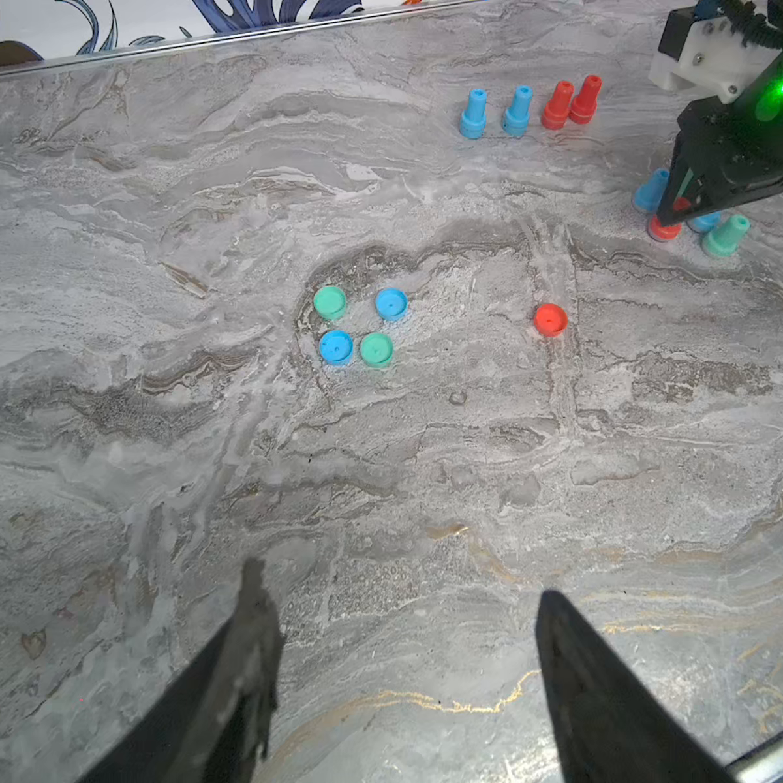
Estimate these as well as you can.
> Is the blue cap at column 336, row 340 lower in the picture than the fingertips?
No.
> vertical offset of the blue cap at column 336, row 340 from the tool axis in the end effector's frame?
Down: 5.0 cm.
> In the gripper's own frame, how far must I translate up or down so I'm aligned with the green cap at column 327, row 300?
Down: 2.8 cm.
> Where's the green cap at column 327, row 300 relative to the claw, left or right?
Left.
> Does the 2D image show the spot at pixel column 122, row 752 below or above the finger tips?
Below.
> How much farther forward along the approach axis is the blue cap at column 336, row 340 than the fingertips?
Approx. 25.5 cm.
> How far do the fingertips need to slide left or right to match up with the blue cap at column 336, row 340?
Left: 5.6 cm.
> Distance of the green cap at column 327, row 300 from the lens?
Approx. 36.1 cm.
